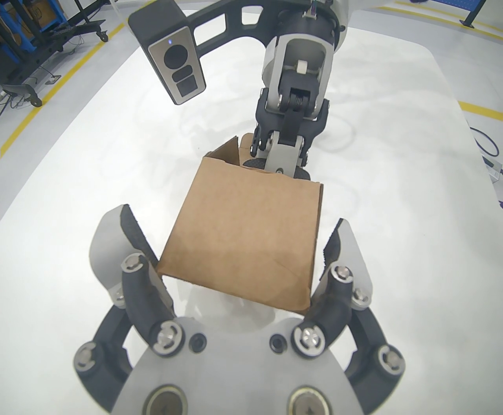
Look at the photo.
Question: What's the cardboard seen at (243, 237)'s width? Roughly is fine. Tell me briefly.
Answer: The breadth of the cardboard seen at (243, 237) is about 8 centimeters.

